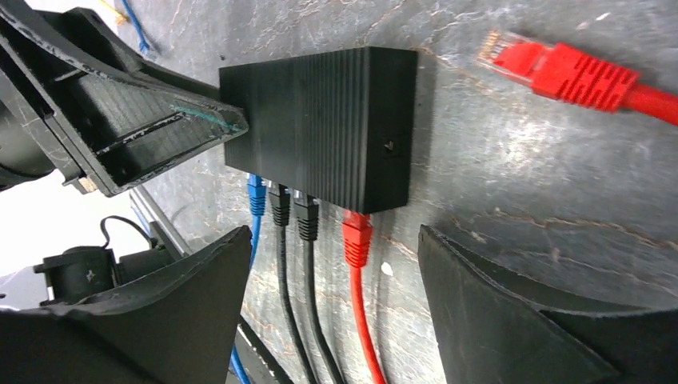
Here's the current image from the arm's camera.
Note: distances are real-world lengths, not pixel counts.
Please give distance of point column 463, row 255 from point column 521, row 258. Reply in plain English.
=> Straight line: 0.031 m.
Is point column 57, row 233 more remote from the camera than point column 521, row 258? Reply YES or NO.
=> YES
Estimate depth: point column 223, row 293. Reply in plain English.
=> Roughly 0.110 m from the viewpoint.
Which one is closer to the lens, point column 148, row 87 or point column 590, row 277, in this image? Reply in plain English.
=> Point column 590, row 277 is nearer.
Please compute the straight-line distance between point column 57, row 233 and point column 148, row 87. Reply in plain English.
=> Estimated: 0.662 m.
